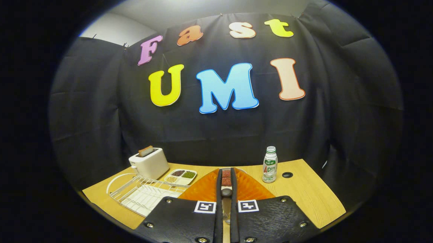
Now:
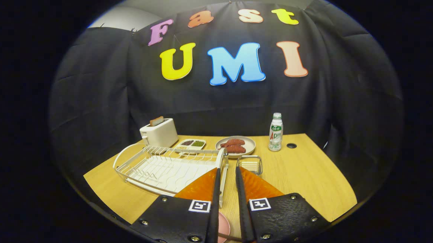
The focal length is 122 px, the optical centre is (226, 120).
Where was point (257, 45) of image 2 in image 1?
[249, 66]
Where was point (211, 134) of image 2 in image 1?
[203, 164]
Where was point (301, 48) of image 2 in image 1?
[297, 65]
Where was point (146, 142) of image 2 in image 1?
[136, 172]
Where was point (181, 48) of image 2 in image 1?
[169, 70]
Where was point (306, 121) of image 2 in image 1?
[303, 145]
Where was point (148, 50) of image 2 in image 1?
[138, 70]
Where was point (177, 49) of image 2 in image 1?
[165, 71]
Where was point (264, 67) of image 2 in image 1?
[258, 91]
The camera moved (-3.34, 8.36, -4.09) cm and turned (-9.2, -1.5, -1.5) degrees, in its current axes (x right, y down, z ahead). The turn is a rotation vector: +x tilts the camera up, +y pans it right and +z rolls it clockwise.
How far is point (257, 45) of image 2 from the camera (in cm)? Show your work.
In image 1: (249, 66)
Lens distortion: too large to triangulate
Depth ≈ 58.9 cm
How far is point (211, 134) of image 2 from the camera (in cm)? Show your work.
In image 1: (203, 164)
Lens distortion: too large to triangulate
Depth ≈ 79.3 cm
